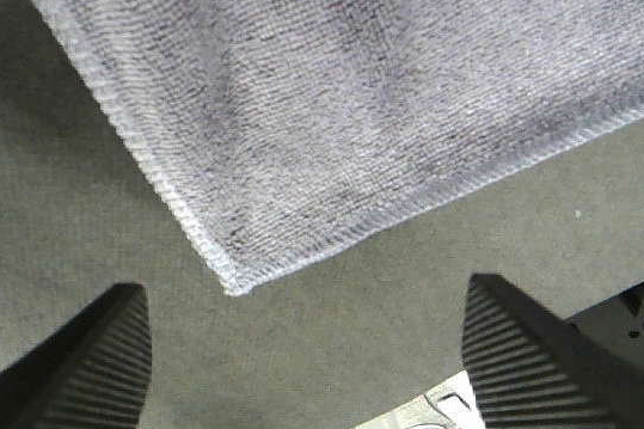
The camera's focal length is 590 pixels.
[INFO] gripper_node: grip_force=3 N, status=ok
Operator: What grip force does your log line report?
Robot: 3 N
Operator: How distant is the towel located at column 376, row 62 from the gripper fingertips? I need it in inches. Leave out the unit.
Robot: 2.3
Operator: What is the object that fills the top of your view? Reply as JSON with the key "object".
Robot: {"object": "grey cloth"}
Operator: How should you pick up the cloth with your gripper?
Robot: Pinch a corner or stitched edge gently between your fingers and lift it slowly.
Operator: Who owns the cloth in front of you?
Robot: Can't tell from the photo.
